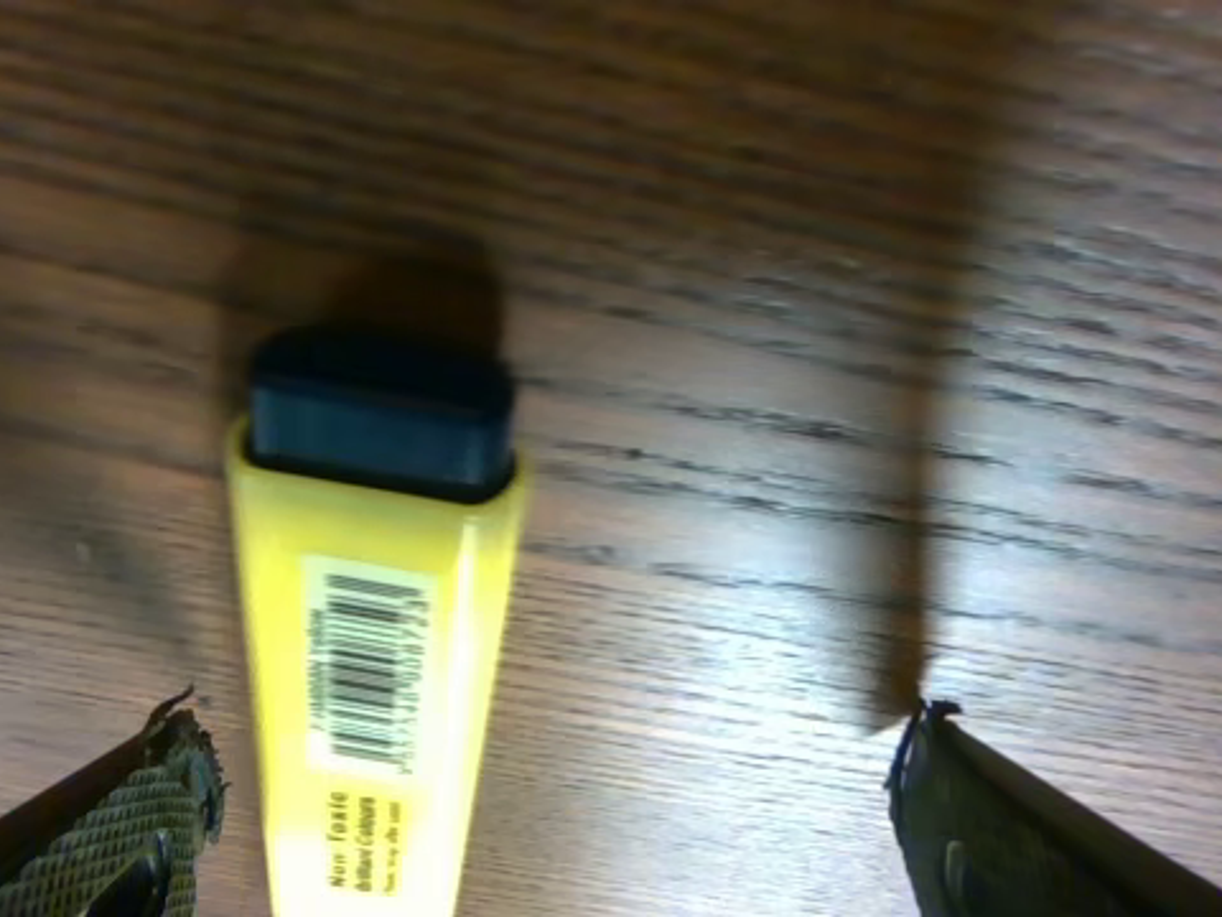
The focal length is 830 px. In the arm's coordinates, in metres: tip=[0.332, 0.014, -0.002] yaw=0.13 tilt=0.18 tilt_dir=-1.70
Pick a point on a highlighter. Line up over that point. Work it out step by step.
Highlighter: pixel (375, 472)
Where the gripper would land: (560, 696)
Gap right in the image ≈ -0.015 m
Gap up in the image ≈ 0.042 m
Image right, in the arm's axes = (cos(yaw), sin(yaw)) = (cos(0.13), sin(0.13)) = (0.992, 0.130)
Image up, in the arm's axes = (-sin(yaw), cos(yaw)) = (-0.130, 0.992)
Move = gap right × image right + gap up × image up = -0.015 × (0.992, 0.130) + 0.042 × (-0.130, 0.992) = (-0.020, 0.040) m
Goal = tip + move = (0.332, 0.014) + (-0.020, 0.040) = (0.312, 0.054) m
Distance to move = √((-0.020)² + 0.040²) = 0.045 m
Lined up already (within 0.02 m)? 0.045 ≥ 0.02, so no
